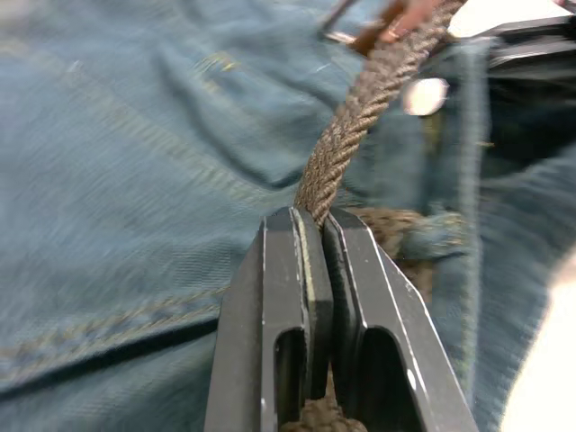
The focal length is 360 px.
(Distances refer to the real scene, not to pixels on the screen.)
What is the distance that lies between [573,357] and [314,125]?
18.0 cm

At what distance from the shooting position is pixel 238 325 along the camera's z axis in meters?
0.06

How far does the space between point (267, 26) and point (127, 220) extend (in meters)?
0.19

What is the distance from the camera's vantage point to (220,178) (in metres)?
0.17

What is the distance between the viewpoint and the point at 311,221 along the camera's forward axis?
3.05 inches

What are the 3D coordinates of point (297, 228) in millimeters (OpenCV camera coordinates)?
(2, 3, 75)

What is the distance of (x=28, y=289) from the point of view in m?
0.12

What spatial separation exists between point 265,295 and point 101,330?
0.09 meters

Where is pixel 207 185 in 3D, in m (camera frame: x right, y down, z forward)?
(-0.037, -0.013, 0.167)

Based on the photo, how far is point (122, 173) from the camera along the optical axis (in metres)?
0.16

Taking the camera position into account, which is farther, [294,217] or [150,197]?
[150,197]

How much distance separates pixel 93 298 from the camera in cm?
12.5

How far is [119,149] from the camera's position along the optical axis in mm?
169

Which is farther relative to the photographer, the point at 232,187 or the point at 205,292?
the point at 232,187

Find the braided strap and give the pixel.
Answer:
[360, 100]

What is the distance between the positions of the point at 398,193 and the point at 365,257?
9.4 centimetres

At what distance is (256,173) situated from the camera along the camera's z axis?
17.7cm

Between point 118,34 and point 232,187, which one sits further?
point 118,34
